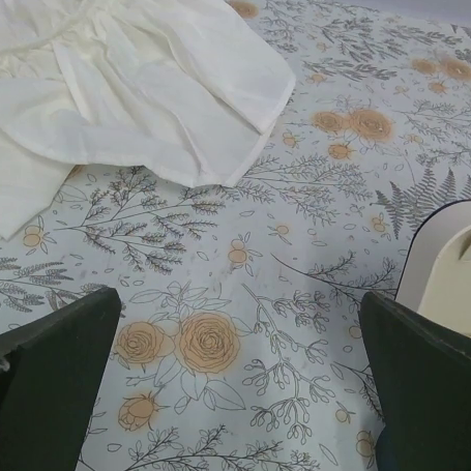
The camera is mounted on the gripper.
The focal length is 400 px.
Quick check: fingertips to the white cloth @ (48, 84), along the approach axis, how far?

20.5 cm more.

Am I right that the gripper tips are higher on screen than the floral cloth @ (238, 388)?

Yes.

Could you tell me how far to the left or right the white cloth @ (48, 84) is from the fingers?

Just about 14.3 cm to the left.

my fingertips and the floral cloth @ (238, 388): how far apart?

That's about 10.4 cm.

